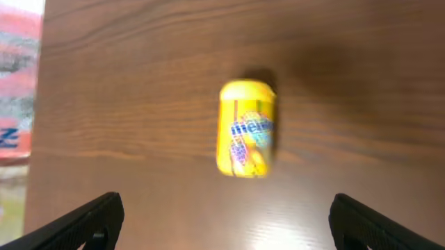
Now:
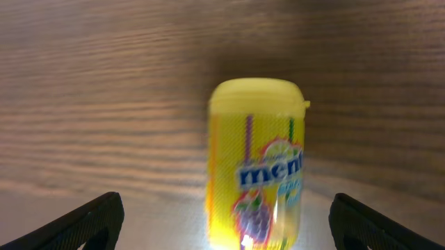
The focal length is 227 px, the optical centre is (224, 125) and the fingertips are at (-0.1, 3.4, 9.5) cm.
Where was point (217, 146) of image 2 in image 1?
[222, 117]
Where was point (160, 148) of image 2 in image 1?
[197, 128]
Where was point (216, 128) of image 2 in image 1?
[221, 107]
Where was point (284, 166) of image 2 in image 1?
[254, 125]
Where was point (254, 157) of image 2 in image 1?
[238, 120]
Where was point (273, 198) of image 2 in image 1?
[248, 142]
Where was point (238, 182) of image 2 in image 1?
[230, 133]
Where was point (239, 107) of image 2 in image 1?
[231, 96]
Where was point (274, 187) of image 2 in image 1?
[249, 136]
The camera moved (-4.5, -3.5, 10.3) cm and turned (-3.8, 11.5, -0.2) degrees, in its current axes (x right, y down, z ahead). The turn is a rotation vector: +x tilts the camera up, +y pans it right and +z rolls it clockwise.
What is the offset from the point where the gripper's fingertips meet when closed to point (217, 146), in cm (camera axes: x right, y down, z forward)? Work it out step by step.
Match in image 1: (222, 117)
Lens distortion: small
With the camera's turn undone = (222, 117) rotated by (3.8, -11.5, 0.2) degrees = (176, 101)
Parallax in y = 101 - 146 = -45 px
Pixels from centre = 101 - 125 = -24 px
Depth = (focal length * move down - pixels from centre * move ahead) / parallax = (227 * (-3.5) - (-24) * 10.3) / (-45) = (-794.5 - (-247.2)) / (-45) = -547.3 / (-45) = 12.2 cm
Right of the camera = (x - centre x) * depth / focal length = (217 - 224) * 12.2 / 227 = -0.4 cm
Down from the camera = (y - centre y) * depth / focal length = (146 - 125) * 12.2 / 227 = 1.1 cm
Offset = (right, down, depth) - fingertips = (-0.4, 1.1, 12.2) - (-0.1, 3.4, 9.5) = (-0.3, -2.3, 2.7) cm
If I closed now, would that point be between the fingertips? no
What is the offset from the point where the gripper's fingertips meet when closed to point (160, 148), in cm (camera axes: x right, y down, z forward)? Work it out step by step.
Match in image 1: (197, 128)
Lens distortion: small
With the camera's turn undone = (197, 128) rotated by (3.8, -11.5, 0.2) degrees = (149, 112)
Parallax in y = 112 - 148 = -36 px
Pixels from centre = 112 - 125 = -13 px
Depth = (focal length * move down - pixels from centre * move ahead) / parallax = (227 * (-3.5) - (-13) * 10.3) / (-36) = (-794.5 - (-133.9)) / (-36) = -660.6 / (-36) = 18.4 cm
Right of the camera = (x - centre x) * depth / focal length = (160 - 224) * 18.4 / 227 = -5.2 cm
Down from the camera = (y - centre y) * depth / focal length = (148 - 125) * 18.4 / 227 = 1.9 cm
Offset = (right, down, depth) - fingertips = (-5.2, 1.9, 18.4) - (-0.1, 3.4, 9.5) = (-5.1, -1.5, 8.9) cm
If I closed now, would that point be between the fingertips? no
